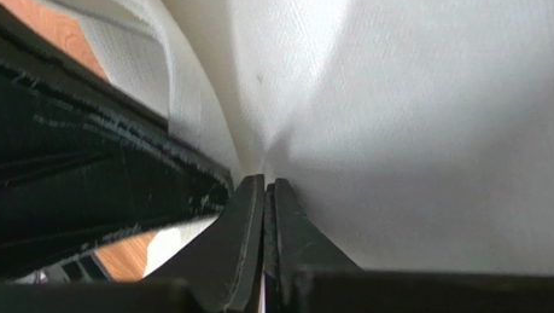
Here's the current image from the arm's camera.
<question>Which lies at the greater depth: the surface at (219, 73) or the surface at (439, 85)?</question>
<answer>surface at (219, 73)</answer>
<question>I want to know how far the surface at (363, 128) is from the surface at (354, 306). Answer in cm. Just the number.</question>
<answer>8.8</answer>
<question>Looking at this photo, what's the depth of the surface at (213, 279), in cm? Just the number.</question>
<answer>7.9</answer>
<question>Who's closer to the camera, the surface at (210, 13) or the surface at (408, 125)?</question>
<answer>surface at (408, 125)</answer>
